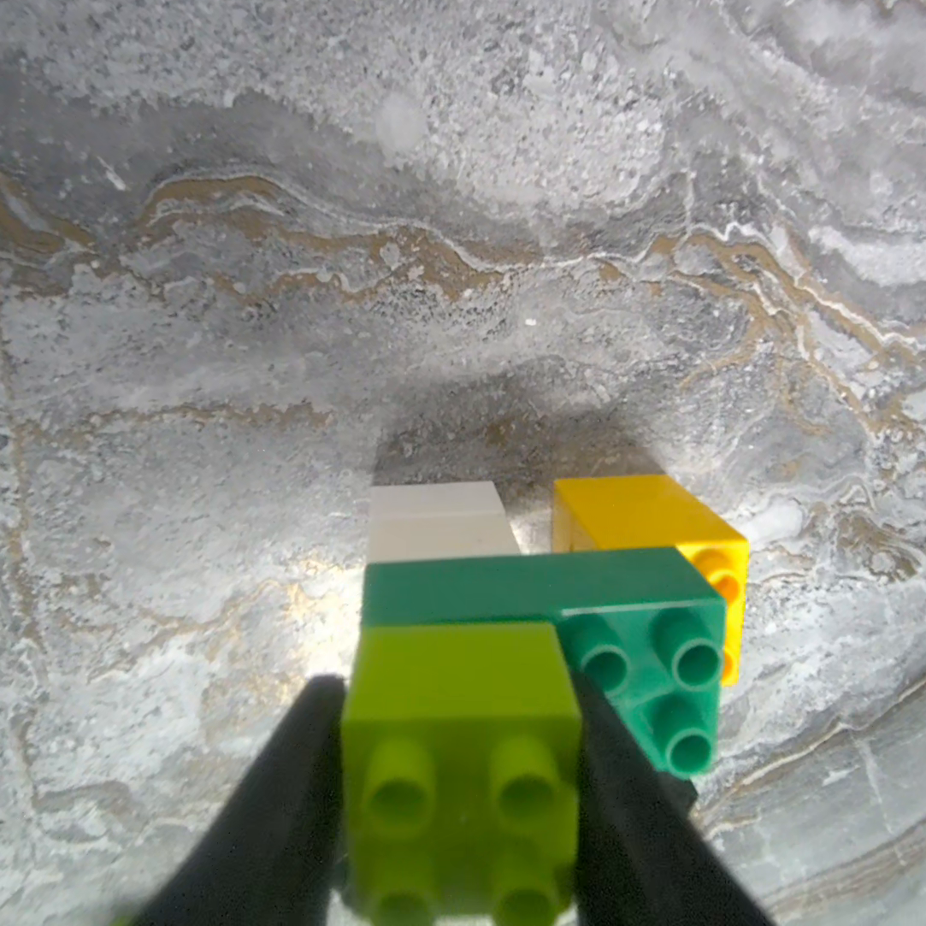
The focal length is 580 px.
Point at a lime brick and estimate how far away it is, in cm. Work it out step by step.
Location: (462, 710)
Opposite edges: (345, 774), (576, 774)
Size in the image = 576 - 345 = 231 px
Actual size ≈ 2.8 cm
Distance from the camera = focal length · actual size / size in the image = 580 · 2.8 / 231 = 7.0 cm
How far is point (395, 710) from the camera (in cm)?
7.0
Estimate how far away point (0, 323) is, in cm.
12.5
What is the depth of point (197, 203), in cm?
12.4
